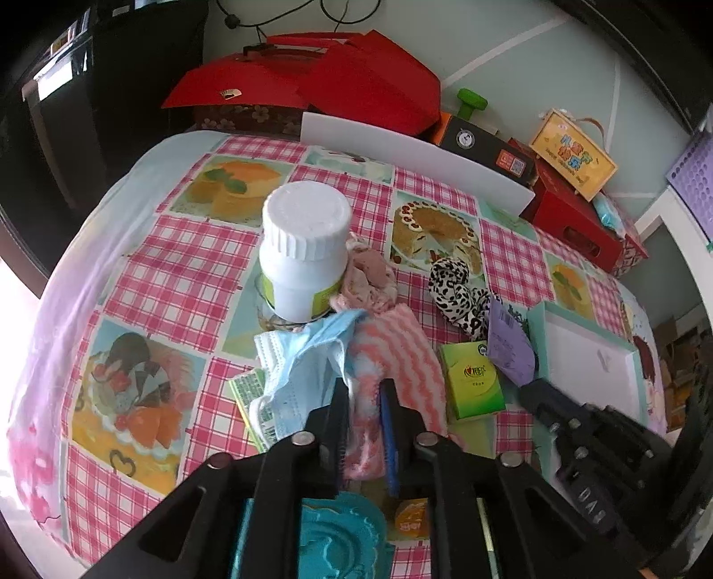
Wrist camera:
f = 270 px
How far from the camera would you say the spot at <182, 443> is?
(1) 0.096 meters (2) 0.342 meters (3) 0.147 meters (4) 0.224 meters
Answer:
(3) 0.147 meters
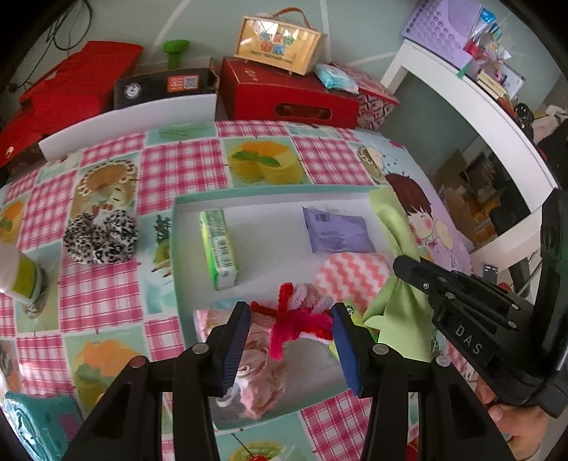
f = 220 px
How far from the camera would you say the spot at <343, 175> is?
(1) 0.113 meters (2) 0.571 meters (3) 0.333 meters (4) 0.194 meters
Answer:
(3) 0.333 meters
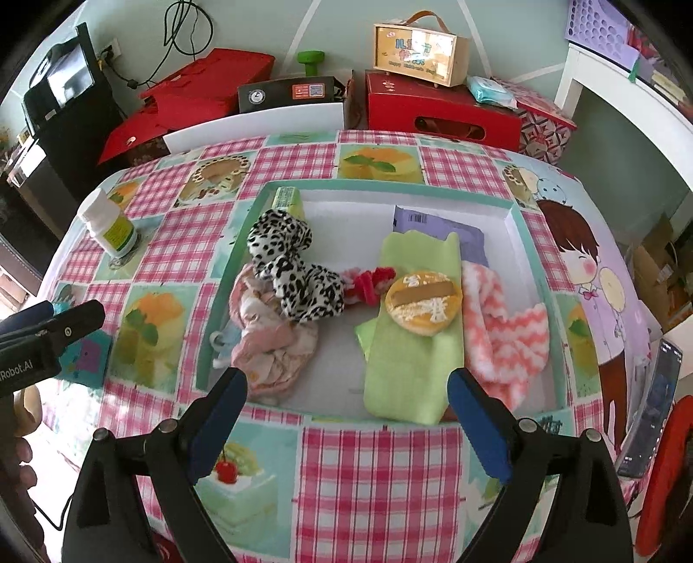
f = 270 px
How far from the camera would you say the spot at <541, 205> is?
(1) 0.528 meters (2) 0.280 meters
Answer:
(2) 0.280 meters
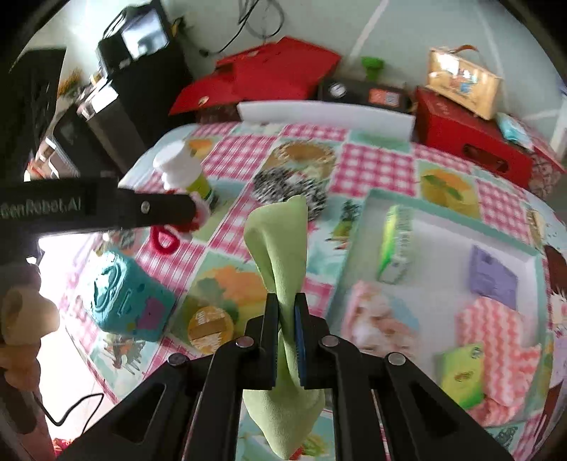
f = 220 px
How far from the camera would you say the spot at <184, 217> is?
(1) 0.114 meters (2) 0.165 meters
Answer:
(1) 0.114 meters
